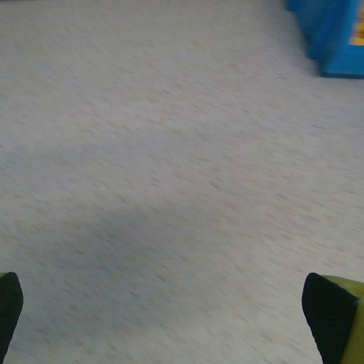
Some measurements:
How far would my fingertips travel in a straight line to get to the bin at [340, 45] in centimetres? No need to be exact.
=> 41 cm in a straight line.
